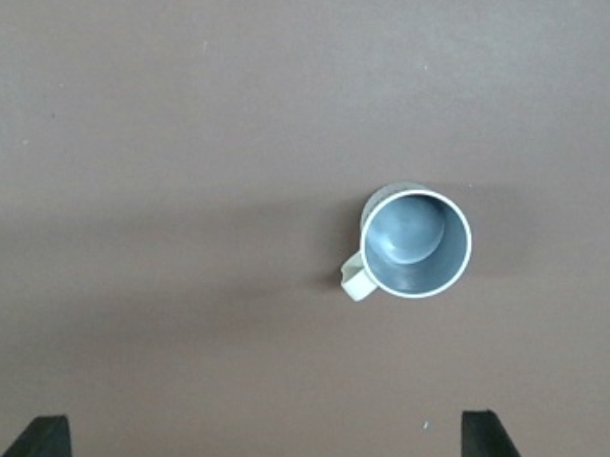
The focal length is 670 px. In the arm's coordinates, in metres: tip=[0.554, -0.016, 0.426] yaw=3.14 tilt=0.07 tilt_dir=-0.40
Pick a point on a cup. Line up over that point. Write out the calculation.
Cup: at (413, 255)
Going straight down, the gripper lands at: (327, 205)
Gap right in the image ≈ 0.077 m
Gap up in the image ≈ -0.046 m
Image right, in the arm's axes = (cos(yaw), sin(yaw)) = (cos(3.14), sin(3.14)) = (-1.000, 0.002)
Image up, in the arm's axes = (-sin(yaw), cos(yaw)) = (-0.002, -1.000)
Move = gap right * image right + gap up * image up = 0.077 * (-1.000, 0.002) + (-0.046) * (-0.002, -1.000) = (-0.077, 0.046) m
Target = tip + move = (0.554, -0.016) + (-0.077, 0.046) = (0.477, 0.030) m
Distance to move = sqrt((-0.077)^2 + 0.046^2) = 0.090 m
Already lined up (within 0.02 m)? 0.090 >= 0.02, so no
